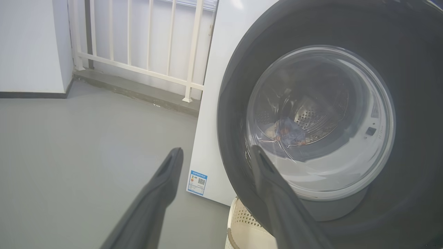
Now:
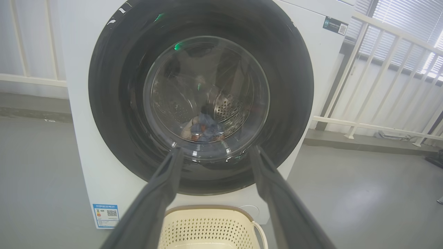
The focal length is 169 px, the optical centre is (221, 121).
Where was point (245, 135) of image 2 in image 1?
[330, 144]
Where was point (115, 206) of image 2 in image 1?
[205, 177]
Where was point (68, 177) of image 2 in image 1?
[167, 149]
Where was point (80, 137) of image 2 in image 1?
[199, 119]
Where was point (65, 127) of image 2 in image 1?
[166, 112]
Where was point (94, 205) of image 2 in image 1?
[192, 171]
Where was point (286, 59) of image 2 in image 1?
[389, 81]
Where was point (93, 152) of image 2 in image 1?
[205, 131]
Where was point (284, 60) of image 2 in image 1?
[387, 81]
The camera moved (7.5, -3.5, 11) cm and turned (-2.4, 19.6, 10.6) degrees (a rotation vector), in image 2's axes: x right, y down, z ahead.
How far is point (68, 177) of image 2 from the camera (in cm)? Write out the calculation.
Match in image 1: (167, 149)
Lens distortion: too large to triangulate
Depth: about 66.8 cm
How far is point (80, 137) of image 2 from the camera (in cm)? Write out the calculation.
Match in image 1: (199, 119)
Lens distortion: too large to triangulate
Depth: about 37.2 cm
